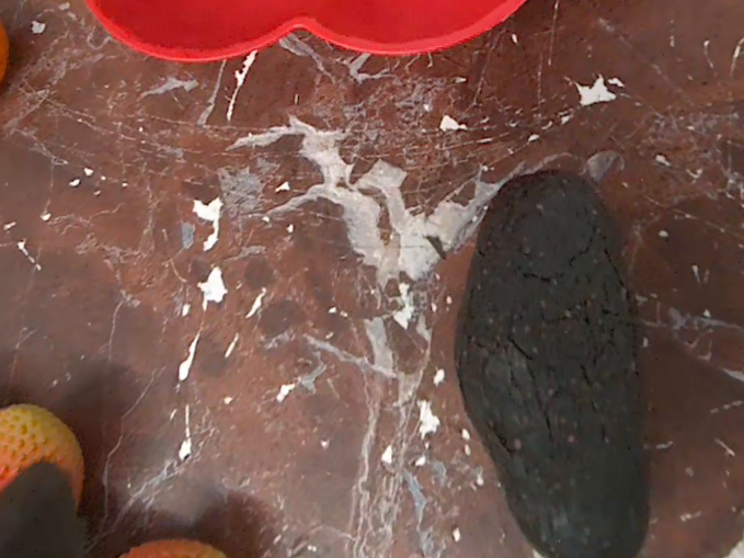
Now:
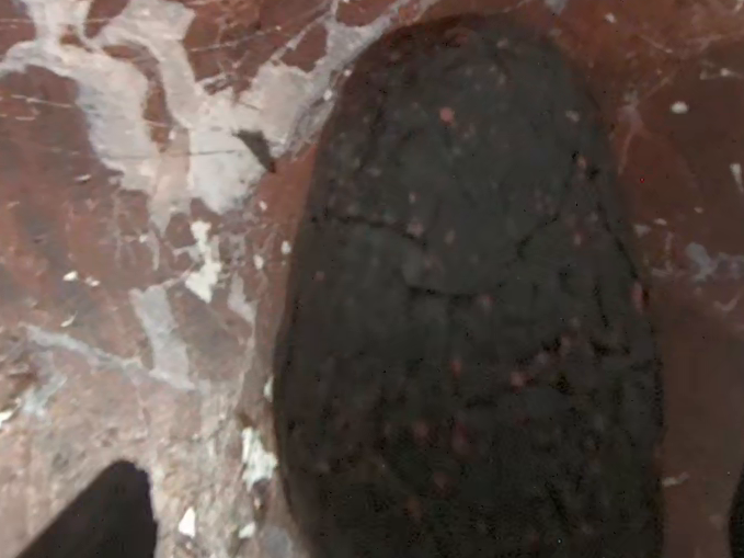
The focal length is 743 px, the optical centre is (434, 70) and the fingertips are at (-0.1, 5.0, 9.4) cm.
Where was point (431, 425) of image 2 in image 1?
[532, 326]
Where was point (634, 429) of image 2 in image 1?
[619, 347]
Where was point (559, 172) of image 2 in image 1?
[587, 233]
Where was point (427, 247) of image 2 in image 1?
[531, 257]
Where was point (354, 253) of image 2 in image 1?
[500, 261]
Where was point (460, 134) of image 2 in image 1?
[546, 214]
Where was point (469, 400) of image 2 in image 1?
[548, 320]
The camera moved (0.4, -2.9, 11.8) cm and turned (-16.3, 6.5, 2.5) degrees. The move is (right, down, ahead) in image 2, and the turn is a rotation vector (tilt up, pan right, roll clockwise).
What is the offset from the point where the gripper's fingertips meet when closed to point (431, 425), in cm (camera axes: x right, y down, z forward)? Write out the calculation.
Match in image 1: (532, 326)
Lens distortion: small
Corrected for the turn = (532, 326) rotated by (16.3, -6.5, -2.5) degrees = (450, 101)
Shift in y = 101 - 425 = -324 px
Pixels from centre = 101 - 70 = 31 px
Depth = (focal length × move down - pixels from centre × move ahead) / shift = (743 × (-2.9) - 31 × 11.8) / (-324) = (-2154.7 - 365.8) / (-324) = -2520.5 / (-324) = 7.8 cm
Right of the camera ≈ 0.0 cm
Down from the camera ≈ 3.5 cm
From the fingertips = (right, down, depth) - fingertips = (0.0, 3.5, 7.8) - (-0.1, 5.0, 9.4) = (0.1, -1.5, -1.6) cm
Would closing now pinch that exact spot? no
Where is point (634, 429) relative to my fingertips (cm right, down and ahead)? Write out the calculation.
Match in image 1: (619, 347)
Lens distortion: small
Corrected for the turn = (619, 347) rotated by (16.3, -6.5, -2.5) degrees = (529, 115)
Shift in y = 115 - 429 = -314 px
Pixels from centre = 115 - 70 = 45 px
Depth = (focal length × move down - pixels from centre × move ahead) / shift = (743 × (-2.9) - 45 × 11.8) / (-314) = (-2154.7 - 531) / (-314) = -2685.7 / (-314) = 8.6 cm
Right of the camera ≈ 2.3 cm
Down from the camera ≈ 3.9 cm
From the fingertips = (right, down, depth) - fingertips = (2.3, 3.9, 8.6) - (-0.1, 5.0, 9.4) = (2.4, -1.1, -0.8) cm
Would closing now pinch that exact spot? maybe
